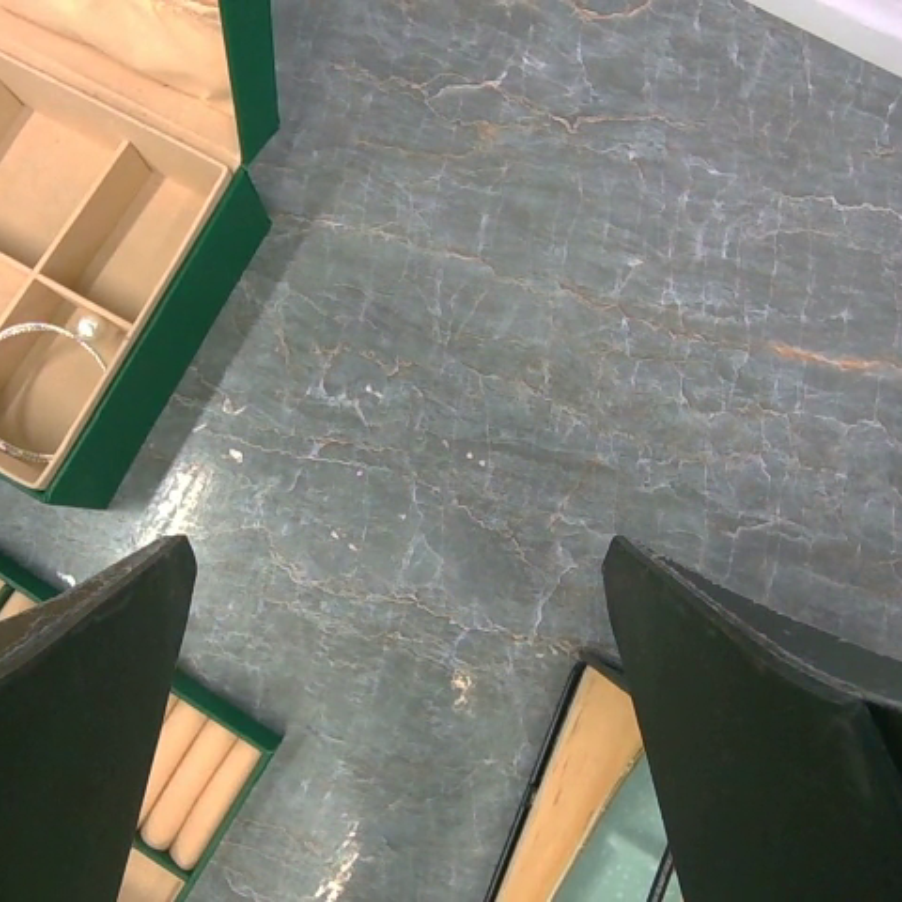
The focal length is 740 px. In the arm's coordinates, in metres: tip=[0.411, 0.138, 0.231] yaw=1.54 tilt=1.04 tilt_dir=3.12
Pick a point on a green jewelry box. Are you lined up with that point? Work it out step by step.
Green jewelry box: at (15, 170)
Spot straight below the gripper: (408, 569)
Gap right in the picture ≈ -0.208 m
Gap up in the picture ≈ 0.211 m
Picture right, in the arm's axes = (cos(yaw), sin(yaw)) = (cos(1.54), sin(1.54)) = (0.031, 1.000)
Picture up, in the arm's axes = (-sin(yaw), cos(yaw)) = (-1.000, 0.031)
Move = gap right × picture right + gap up × picture up = -0.208 × (0.031, 1.000) + 0.211 × (-1.000, 0.031) = (-0.217, -0.201) m
Goal = tip + move = (0.411, 0.138) + (-0.217, -0.201) = (0.194, -0.063) m
Length of the move = √((-0.217)² + (-0.201)²) = 0.296 m
Lined up (within 0.02 m)? 0.296 ≥ 0.02, so no
